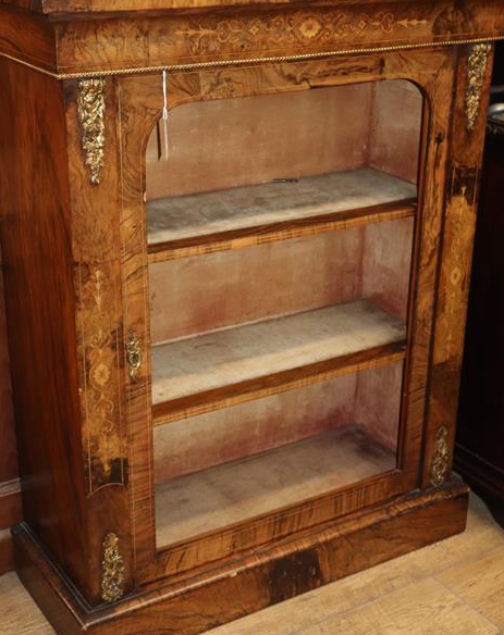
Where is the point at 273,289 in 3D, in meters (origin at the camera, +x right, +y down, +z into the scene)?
(0.05, -0.06, 2.26)

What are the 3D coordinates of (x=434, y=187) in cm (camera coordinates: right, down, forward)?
(37, -26, 203)

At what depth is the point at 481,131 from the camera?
6.69ft

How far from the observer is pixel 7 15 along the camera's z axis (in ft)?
5.43

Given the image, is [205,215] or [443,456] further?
[443,456]

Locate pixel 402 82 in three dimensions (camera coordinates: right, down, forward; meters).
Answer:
(0.31, -0.49, 2.11)

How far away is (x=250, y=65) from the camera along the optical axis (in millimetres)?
1713

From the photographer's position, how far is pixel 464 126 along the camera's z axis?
2.01 metres

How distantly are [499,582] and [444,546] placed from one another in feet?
0.53

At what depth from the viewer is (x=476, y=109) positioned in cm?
201

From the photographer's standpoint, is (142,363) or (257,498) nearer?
(142,363)

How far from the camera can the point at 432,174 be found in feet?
6.63

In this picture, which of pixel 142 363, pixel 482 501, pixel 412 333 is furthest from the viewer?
pixel 482 501

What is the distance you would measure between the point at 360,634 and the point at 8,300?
993 millimetres

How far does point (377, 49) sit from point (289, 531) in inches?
39.5

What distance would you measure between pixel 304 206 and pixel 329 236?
0.30 meters

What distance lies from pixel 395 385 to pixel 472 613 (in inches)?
20.5

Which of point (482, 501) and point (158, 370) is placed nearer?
point (158, 370)

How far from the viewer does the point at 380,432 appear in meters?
2.38

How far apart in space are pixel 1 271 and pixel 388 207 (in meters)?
0.78

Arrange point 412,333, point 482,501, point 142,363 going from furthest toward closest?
point 482,501
point 412,333
point 142,363

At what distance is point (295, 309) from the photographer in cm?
231

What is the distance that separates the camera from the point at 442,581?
2.25 metres
